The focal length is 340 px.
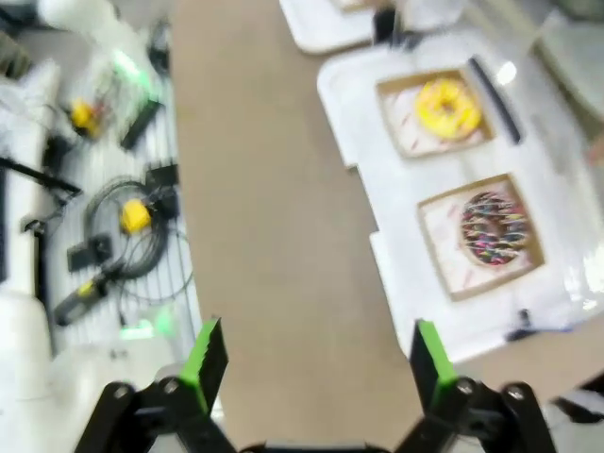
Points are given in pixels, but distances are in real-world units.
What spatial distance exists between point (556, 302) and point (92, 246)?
0.874 meters

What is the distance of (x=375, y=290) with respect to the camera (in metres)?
0.427

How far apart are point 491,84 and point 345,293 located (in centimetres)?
29.9

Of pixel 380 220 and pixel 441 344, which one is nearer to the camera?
pixel 441 344

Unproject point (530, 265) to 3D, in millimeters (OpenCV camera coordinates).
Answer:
(294, 39, 373)

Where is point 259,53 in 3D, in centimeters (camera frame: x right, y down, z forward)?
(-7.9, -32.4, 54.9)

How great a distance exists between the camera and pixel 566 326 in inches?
14.09

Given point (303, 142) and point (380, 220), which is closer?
point (380, 220)

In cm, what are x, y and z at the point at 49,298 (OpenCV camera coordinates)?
(-64.3, 16.1, 69.0)

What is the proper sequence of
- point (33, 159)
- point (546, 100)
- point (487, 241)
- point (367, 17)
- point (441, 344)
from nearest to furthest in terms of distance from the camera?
point (441, 344), point (487, 241), point (546, 100), point (367, 17), point (33, 159)

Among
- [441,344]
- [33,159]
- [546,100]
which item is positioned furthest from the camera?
[33,159]

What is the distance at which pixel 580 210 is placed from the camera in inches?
14.94

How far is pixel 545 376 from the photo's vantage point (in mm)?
357

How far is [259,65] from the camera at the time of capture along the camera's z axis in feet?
1.778

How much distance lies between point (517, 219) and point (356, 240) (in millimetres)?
214

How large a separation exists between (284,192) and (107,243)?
466mm

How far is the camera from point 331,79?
0.483m

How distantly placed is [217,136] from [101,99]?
0.511 metres

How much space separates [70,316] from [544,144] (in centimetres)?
96.7

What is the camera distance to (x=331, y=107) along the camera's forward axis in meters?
0.466

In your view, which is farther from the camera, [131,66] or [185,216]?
[131,66]

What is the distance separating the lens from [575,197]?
385 mm

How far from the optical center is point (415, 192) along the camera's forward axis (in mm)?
434
